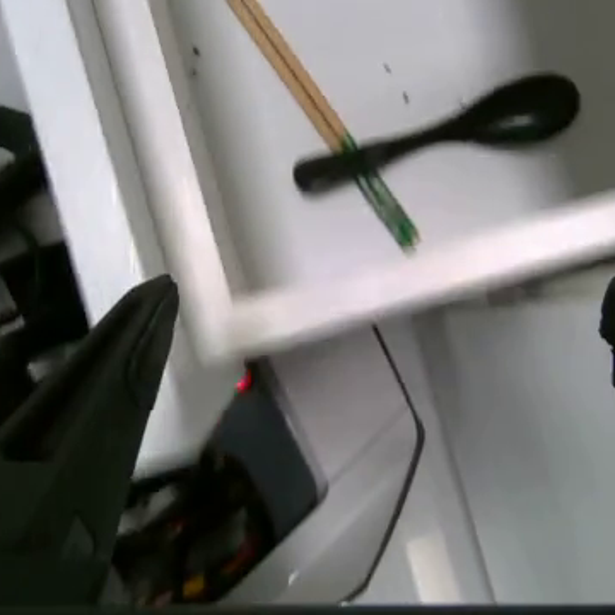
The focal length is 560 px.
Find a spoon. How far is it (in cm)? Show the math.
Position in the image: (525, 111)
Opposite edges: (298, 187), (577, 94)
Size in the image = √((577 − 298)² + (187 − 94)²) = 294 px
Actual size ≈ 17.4 cm
Distance from the camera = focal length × actual size ÷ size in the image = 560 × 17.4 ÷ 294 = 33.1 cm
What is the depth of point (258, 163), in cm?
33.6
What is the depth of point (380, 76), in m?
0.338
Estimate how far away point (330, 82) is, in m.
0.336
